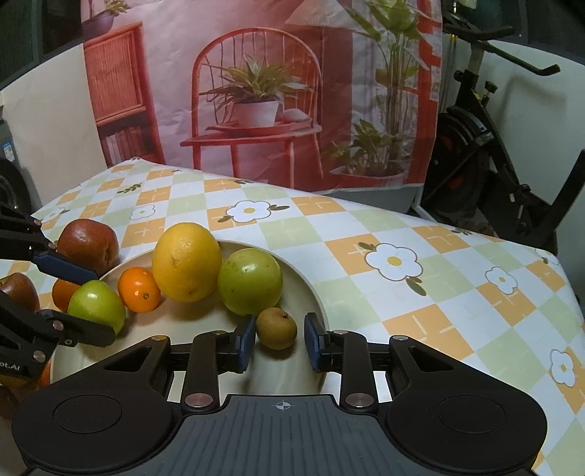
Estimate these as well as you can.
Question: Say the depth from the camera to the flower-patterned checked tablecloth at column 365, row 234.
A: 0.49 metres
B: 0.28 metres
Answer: B

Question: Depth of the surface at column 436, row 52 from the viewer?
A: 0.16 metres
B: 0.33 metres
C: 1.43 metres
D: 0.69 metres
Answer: D

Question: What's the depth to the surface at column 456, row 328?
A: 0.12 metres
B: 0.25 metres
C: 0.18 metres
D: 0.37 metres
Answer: C

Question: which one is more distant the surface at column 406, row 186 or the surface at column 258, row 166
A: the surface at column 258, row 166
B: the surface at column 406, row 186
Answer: B

